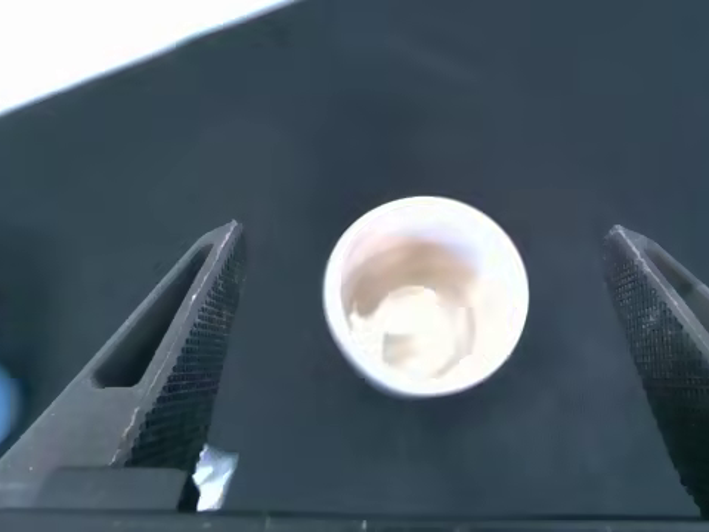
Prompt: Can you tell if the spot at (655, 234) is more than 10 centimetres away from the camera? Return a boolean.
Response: true

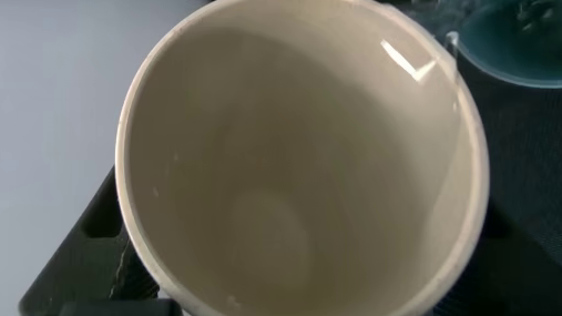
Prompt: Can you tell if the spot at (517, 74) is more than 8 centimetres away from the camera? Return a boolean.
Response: true

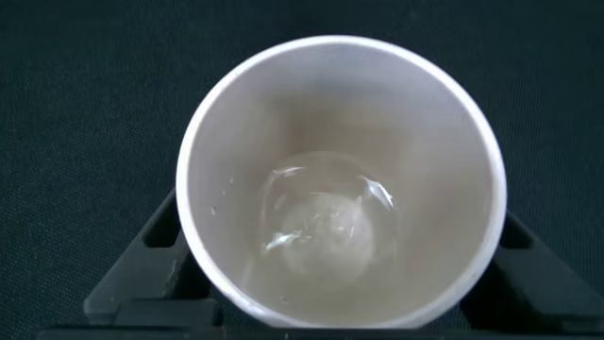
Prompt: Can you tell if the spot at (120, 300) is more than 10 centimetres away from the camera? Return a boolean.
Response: false

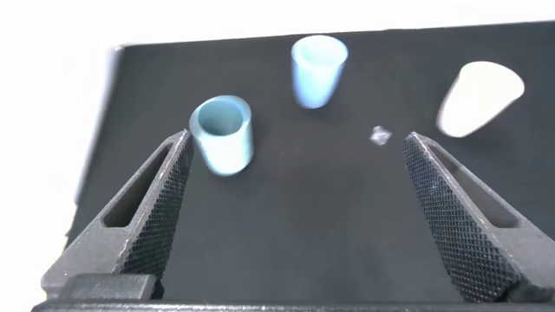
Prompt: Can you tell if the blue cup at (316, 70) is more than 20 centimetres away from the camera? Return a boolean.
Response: true

